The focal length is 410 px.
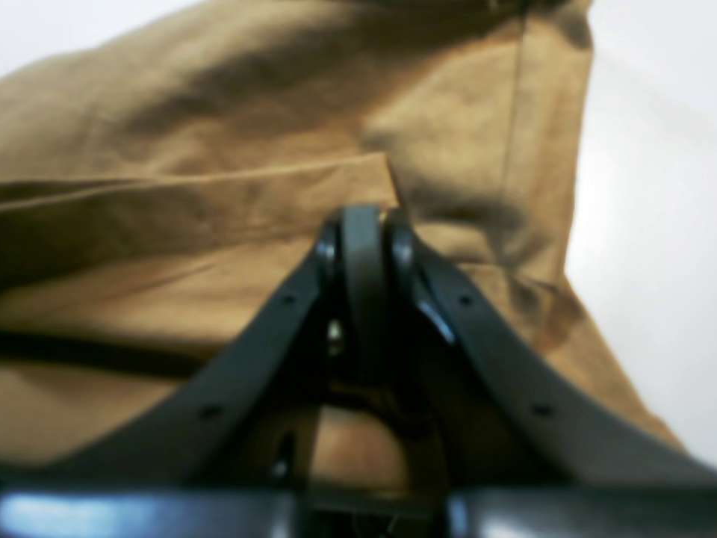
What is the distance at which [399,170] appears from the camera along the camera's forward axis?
13.2 centimetres

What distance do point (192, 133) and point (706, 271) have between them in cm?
16.8

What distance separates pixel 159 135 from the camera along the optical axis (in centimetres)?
14.8

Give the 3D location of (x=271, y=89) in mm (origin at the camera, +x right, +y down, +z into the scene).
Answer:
(-30, -63, 145)

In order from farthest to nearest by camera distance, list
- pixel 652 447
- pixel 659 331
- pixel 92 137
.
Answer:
pixel 92 137 > pixel 659 331 > pixel 652 447

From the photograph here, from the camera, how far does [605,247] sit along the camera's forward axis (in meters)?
0.12

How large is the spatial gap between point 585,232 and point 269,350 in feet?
0.32

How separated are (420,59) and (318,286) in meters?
0.10

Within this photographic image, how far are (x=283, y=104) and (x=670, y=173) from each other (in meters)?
0.13

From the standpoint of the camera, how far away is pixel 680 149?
123mm

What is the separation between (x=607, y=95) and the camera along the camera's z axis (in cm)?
13.2

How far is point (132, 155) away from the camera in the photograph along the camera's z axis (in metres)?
0.15

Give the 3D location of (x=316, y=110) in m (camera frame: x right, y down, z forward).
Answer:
(-0.015, -0.056, 0.146)

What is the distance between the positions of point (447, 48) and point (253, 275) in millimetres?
104

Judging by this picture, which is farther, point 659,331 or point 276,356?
point 659,331

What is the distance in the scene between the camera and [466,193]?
123 millimetres

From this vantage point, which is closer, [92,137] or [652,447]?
[652,447]

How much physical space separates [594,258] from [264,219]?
0.10 m

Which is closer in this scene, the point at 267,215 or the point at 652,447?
the point at 652,447

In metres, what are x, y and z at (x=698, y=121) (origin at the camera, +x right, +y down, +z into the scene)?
(0.109, -0.047, 0.124)

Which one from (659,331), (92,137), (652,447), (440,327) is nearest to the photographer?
(652,447)

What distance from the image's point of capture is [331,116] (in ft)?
0.48

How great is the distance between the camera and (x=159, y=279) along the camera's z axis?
0.14m
